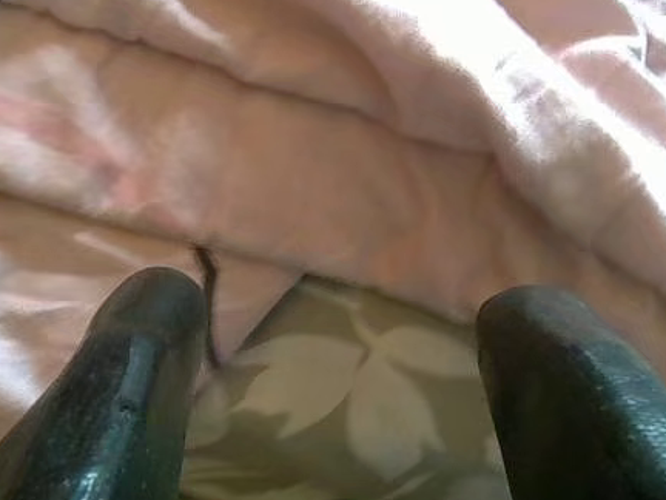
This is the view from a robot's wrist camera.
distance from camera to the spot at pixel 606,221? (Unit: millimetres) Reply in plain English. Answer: Along the camera's viewing axis, the spot at pixel 606,221 is 161 mm out.
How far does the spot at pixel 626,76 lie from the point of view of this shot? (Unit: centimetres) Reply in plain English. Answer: The spot at pixel 626,76 sits 18.9 cm from the camera.
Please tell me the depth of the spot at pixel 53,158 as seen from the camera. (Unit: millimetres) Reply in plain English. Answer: The spot at pixel 53,158 is at a depth of 156 mm.
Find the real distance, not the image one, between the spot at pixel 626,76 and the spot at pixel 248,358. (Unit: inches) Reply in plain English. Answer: The actual distance between the spot at pixel 626,76 and the spot at pixel 248,358 is close to 5.5 in.
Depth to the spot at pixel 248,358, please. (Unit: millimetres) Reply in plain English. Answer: Seen from the camera, the spot at pixel 248,358 lies at a depth of 189 mm.
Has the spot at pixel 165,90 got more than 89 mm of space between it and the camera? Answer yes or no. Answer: Yes
